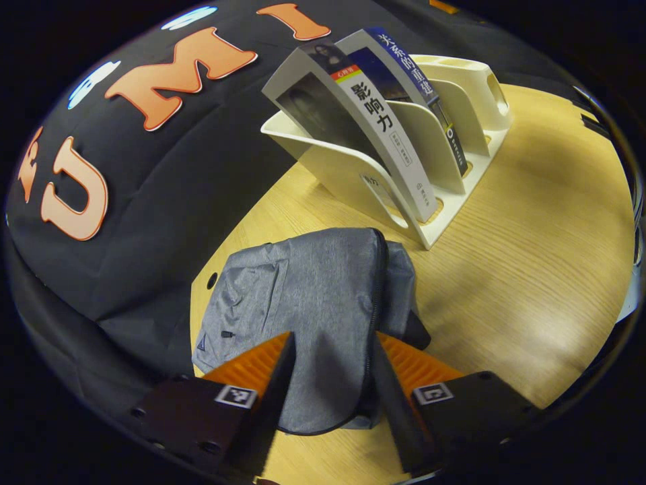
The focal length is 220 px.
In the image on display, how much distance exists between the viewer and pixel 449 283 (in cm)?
18.4

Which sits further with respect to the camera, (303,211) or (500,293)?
(303,211)

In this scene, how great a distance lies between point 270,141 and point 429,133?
0.526m

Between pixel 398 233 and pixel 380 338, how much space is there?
0.556 ft

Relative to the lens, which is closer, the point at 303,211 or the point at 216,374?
the point at 216,374

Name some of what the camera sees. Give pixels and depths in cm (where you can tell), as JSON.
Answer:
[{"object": "white-spined book", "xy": [387, 134], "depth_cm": 14.9}, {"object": "grey schoolbag", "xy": [313, 296]}, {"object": "white bookshelf", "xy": [468, 114], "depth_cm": 17.2}, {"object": "wooden table", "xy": [535, 243]}, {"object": "blue-spined book", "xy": [410, 70]}]

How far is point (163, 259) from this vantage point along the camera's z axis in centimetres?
54.6

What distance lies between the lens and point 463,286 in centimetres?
17.3

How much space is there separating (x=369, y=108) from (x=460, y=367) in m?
0.256

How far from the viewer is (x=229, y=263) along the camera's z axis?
44.8 centimetres

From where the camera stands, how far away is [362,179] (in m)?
0.183

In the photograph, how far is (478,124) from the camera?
174 mm

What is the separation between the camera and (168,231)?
0.519m

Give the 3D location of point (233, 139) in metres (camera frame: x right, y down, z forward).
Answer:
(-0.249, -0.327, 0.502)

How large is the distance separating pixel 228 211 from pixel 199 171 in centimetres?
17.2

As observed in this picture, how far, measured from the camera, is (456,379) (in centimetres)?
5.9

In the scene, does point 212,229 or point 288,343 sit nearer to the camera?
point 288,343

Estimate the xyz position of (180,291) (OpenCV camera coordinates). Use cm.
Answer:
(-51.4, 19.5, 63.0)
